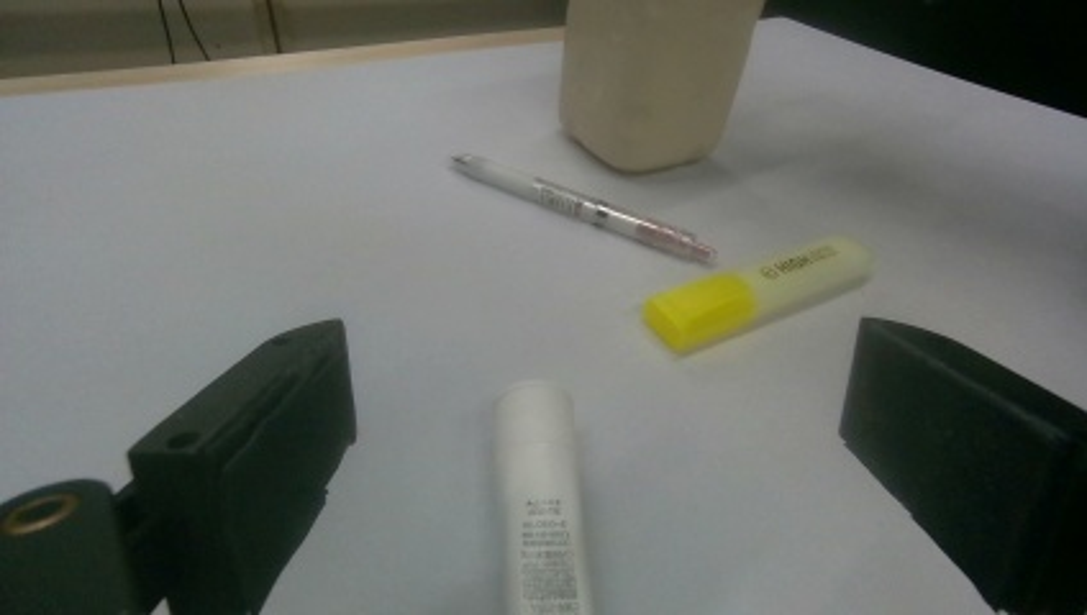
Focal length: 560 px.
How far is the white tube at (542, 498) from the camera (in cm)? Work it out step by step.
True span ~ 2.0 cm
Edge pixels: (501, 502), (580, 496)
Span in the image = sqrt((580 - 501)**2 + (502 - 496)**2) = 79 px
Distance = focal length * true span / span in the image = 560 * 2.0 / 79 = 14.2 cm
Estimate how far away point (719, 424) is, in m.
0.191
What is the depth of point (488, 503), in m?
0.161
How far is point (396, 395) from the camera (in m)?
0.187
